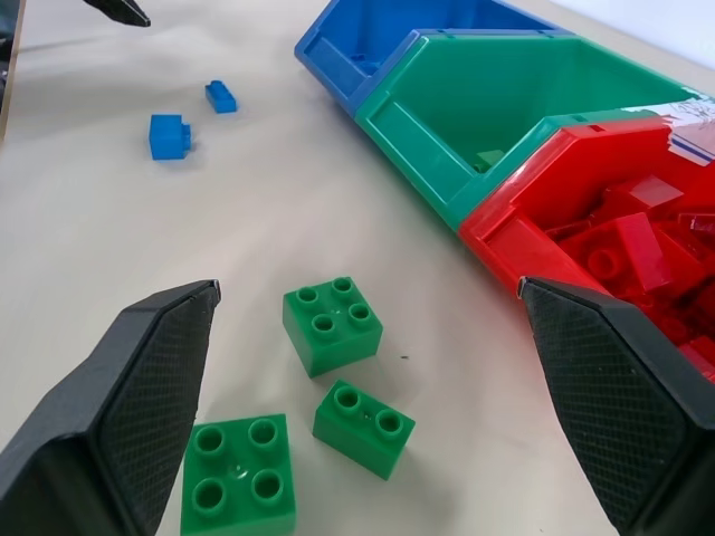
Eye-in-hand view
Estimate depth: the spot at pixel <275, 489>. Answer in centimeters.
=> 12.7 cm
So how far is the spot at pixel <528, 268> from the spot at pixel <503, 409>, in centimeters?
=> 6.2 cm
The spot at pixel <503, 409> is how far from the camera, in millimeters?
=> 174 mm
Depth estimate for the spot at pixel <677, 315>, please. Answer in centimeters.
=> 19.3 cm
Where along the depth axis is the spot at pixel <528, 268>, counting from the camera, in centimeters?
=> 19.5 cm
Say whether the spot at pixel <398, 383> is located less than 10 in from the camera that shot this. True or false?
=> true
